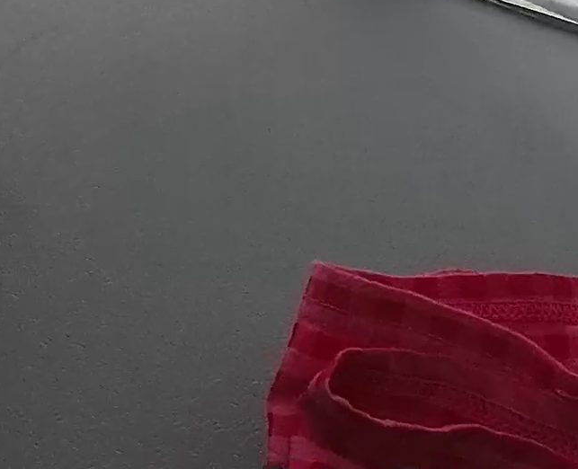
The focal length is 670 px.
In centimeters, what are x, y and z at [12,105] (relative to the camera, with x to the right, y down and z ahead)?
(-13.6, -6.6, 30.7)

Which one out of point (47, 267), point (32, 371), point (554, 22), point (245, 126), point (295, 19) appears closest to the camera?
point (32, 371)

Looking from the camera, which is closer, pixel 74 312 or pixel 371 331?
pixel 371 331

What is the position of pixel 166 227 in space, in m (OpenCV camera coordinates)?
(-0.052, -0.003, 0.282)

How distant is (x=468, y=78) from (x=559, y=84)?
94 millimetres

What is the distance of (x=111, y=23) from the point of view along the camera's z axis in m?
0.37

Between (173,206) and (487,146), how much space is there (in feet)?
0.65

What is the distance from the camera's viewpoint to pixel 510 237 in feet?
1.11

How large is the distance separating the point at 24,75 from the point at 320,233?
174 mm

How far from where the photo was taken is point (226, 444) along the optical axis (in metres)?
0.23

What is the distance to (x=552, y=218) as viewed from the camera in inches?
14.23

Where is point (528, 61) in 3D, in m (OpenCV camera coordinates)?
(0.179, -0.137, 0.481)

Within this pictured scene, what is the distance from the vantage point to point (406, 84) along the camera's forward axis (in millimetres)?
407

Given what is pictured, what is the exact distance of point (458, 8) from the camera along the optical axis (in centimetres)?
50.5

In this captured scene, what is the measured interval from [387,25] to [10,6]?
24.9cm

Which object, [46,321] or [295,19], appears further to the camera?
[295,19]

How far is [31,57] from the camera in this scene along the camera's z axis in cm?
33.3

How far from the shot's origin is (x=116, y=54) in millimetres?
351

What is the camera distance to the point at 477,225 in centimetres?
33.6

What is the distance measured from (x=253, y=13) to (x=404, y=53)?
101 mm

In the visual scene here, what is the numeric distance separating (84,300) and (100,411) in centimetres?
4.7

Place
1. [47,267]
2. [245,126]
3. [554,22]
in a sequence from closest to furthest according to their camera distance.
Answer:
[47,267] → [245,126] → [554,22]

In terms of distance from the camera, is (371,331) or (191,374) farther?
(191,374)
